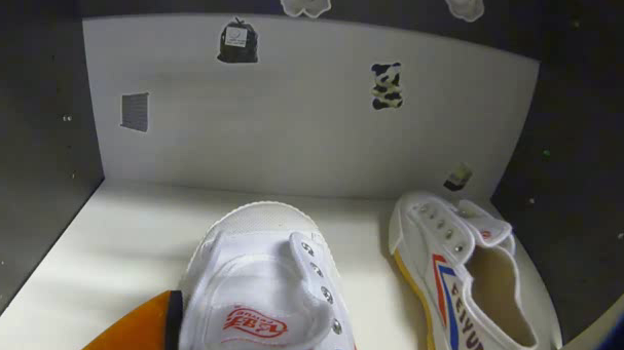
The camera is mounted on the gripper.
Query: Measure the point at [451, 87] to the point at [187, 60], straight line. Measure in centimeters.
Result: 25.9 centimeters
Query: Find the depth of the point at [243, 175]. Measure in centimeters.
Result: 33.8 centimeters
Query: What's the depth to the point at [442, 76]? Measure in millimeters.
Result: 296 millimeters
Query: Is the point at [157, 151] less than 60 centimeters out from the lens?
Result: yes
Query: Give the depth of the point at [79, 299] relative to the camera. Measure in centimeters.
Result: 18.4 centimeters
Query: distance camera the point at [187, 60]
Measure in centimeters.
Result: 25.4 centimeters
